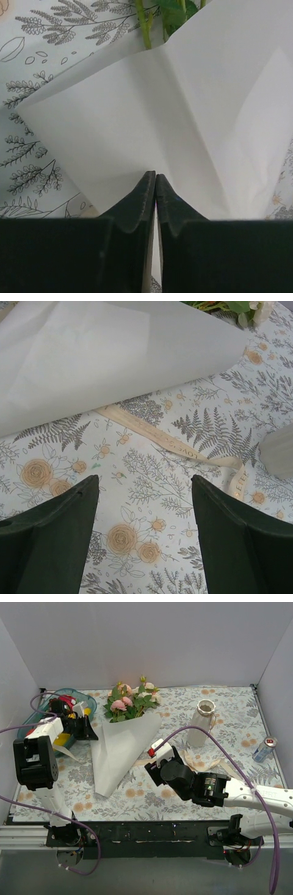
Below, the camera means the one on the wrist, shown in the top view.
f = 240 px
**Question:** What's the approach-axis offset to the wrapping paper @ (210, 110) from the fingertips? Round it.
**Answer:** I'd say 6 centimeters.

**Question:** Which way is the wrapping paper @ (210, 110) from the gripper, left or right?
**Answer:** For the wrapping paper @ (210, 110), it's right.

